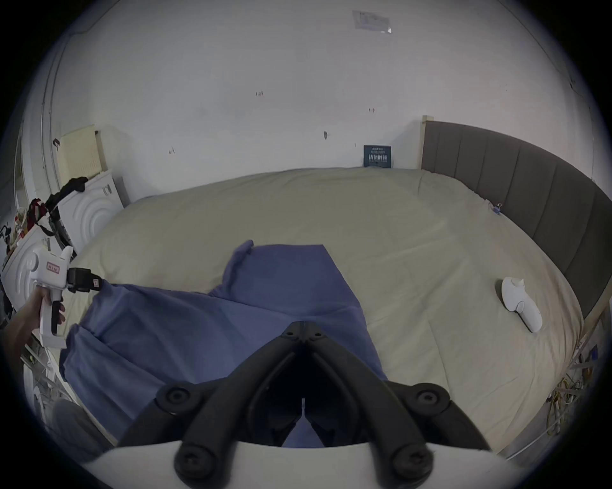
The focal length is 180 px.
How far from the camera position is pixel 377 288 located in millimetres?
261

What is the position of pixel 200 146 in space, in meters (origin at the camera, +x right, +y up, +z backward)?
(-0.641, 0.593, -0.872)

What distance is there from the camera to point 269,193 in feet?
2.052

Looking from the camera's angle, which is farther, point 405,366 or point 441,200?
point 441,200

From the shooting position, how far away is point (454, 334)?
0.176 m

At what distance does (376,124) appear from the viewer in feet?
2.745

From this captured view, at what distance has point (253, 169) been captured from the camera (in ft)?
3.218

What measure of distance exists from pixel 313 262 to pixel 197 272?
0.227 metres

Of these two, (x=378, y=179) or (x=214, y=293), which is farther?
(x=378, y=179)

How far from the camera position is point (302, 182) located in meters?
0.691

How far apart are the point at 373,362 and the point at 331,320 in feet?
0.237

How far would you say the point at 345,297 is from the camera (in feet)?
0.786

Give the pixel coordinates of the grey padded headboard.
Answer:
(529, 186)

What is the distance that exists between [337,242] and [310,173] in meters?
0.562

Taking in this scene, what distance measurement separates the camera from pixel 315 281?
26.7 cm

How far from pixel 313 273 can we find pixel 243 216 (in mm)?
308

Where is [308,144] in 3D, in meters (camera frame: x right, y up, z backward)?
(0.011, 0.559, -0.914)

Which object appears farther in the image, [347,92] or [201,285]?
[347,92]
